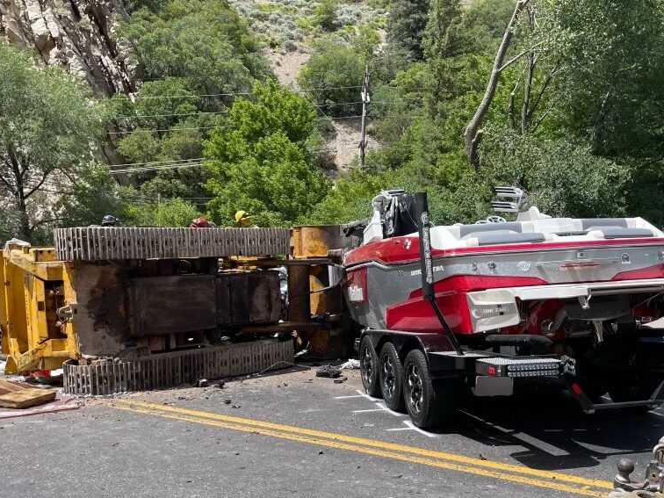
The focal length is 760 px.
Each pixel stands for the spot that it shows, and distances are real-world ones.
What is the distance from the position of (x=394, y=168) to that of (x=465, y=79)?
12655 millimetres

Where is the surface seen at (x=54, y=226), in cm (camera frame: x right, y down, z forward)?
(-1259, -103, 3474)

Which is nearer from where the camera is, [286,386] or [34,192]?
[286,386]

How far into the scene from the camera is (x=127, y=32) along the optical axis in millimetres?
64342

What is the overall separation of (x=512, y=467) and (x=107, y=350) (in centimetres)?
565

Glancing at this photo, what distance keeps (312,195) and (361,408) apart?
3059 cm

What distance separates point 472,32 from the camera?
62398mm

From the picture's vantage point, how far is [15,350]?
1075 cm

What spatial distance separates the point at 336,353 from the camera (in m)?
12.2

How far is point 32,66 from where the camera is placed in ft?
113

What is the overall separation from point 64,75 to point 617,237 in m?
34.0

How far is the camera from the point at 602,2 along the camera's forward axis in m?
18.9

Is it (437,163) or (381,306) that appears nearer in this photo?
(381,306)

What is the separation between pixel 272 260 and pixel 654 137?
15.0m

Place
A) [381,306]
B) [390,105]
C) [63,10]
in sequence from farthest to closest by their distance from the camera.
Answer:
[390,105], [63,10], [381,306]

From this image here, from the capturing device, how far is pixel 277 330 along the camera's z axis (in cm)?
1139

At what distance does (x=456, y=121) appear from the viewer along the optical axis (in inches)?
1478

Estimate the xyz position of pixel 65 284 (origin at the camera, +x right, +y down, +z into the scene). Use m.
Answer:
(-3.35, 0.44, 9.63)

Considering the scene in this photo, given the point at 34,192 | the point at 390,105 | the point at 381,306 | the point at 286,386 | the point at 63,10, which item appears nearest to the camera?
the point at 381,306

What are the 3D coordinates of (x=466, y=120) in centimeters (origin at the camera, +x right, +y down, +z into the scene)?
(670, -637, 3762)

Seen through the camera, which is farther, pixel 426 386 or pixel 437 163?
pixel 437 163

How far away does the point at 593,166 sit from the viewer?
19659mm

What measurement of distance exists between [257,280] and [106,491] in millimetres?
5575
